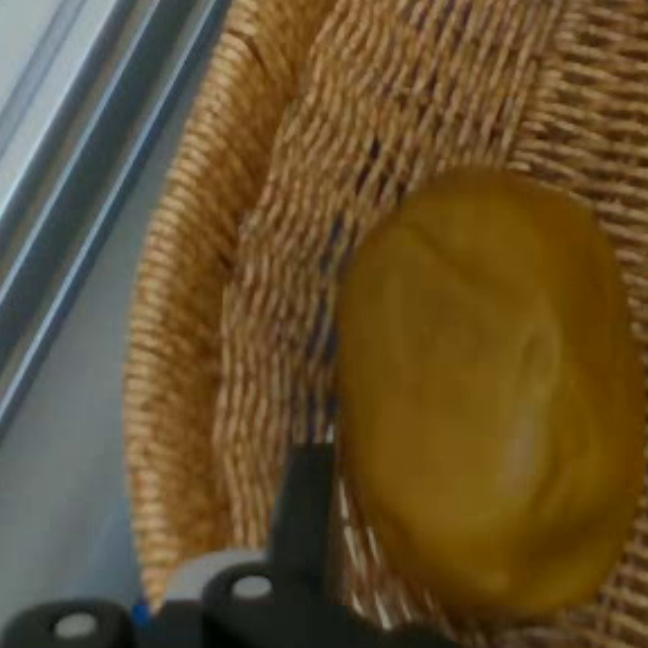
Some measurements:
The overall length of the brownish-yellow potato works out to 0.087 meters.
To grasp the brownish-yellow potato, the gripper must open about 0.059 meters.
